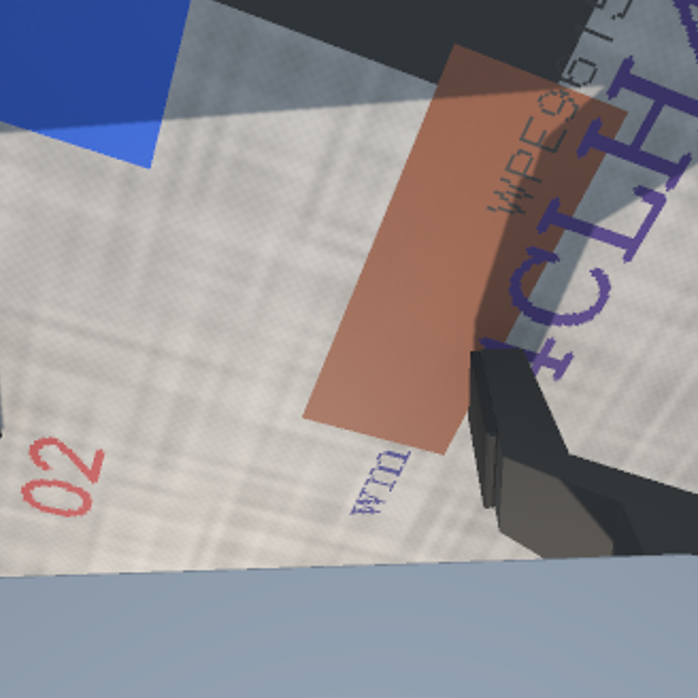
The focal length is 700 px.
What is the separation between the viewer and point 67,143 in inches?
4.52

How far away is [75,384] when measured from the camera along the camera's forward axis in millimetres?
143

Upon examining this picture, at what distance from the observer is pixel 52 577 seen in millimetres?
73

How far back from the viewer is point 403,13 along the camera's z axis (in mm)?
102

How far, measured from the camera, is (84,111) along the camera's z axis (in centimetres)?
11.2

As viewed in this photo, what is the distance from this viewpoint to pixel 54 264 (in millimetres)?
128

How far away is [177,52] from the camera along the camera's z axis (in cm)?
10.6

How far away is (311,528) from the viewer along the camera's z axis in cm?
16.6

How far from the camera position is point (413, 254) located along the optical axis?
0.126m
